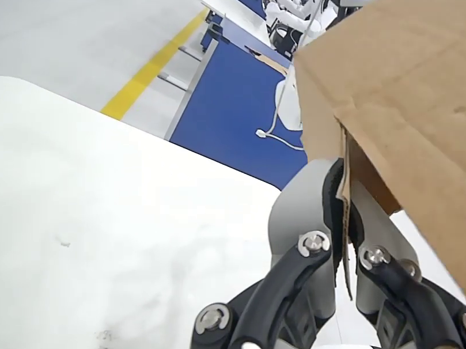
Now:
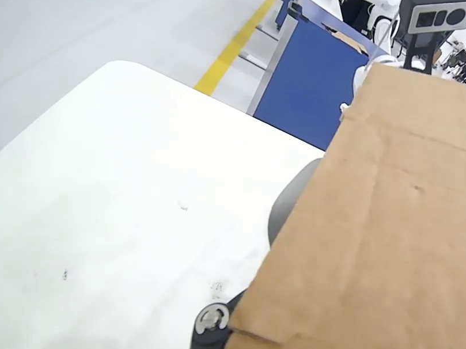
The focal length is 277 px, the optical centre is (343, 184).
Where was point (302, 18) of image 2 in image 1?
[223, 39]
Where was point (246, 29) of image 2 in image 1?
[167, 50]
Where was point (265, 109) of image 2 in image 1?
[183, 132]
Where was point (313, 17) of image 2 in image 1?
[234, 39]
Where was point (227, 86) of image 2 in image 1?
[142, 108]
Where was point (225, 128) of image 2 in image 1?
[124, 151]
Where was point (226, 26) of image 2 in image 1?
[144, 46]
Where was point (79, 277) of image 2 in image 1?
out of view
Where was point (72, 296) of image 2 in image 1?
out of view
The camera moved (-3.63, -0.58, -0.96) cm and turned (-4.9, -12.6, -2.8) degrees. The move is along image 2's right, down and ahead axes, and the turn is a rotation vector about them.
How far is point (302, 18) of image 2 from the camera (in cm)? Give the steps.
In image 1: (223, 39)
Lens distortion: small
With the camera's turn undone = (223, 39) rotated by (4.9, 12.6, 2.8) degrees = (294, 14)
Shift in x = 294 - 302 = -8 px, too small to triangulate
Depth by eye ≈ 94.7 cm
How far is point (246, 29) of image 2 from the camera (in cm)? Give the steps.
In image 1: (167, 50)
Lens distortion: too large to triangulate
Depth by eye ≈ 242.2 cm
